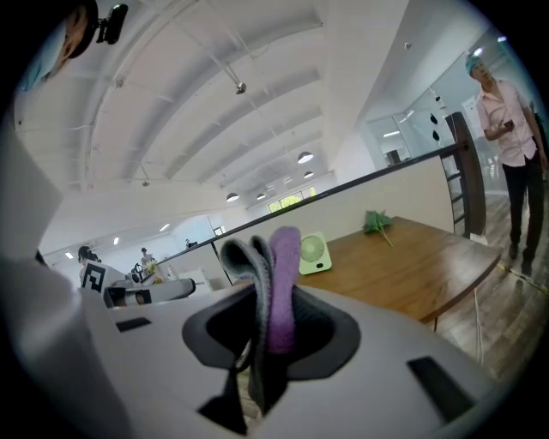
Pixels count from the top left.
<question>What's the range from the camera to the fan located at x=314, y=254? Give it in centimetres.</question>
<answer>Approximately 50 cm.</answer>
<question>For this image, determine the depth of the spot at x=258, y=146. Give it in centimetres.</question>
<answer>Approximately 420 cm.</answer>
<question>how much deeper in the frame is the spot at x=328, y=255 than the cloth located at x=273, y=291
Give it in centimetres.</question>
<answer>Approximately 39 cm.</answer>
<question>the depth at the spot at x=244, y=272? Give it in centimetres.</question>
<answer>Approximately 9 cm.</answer>
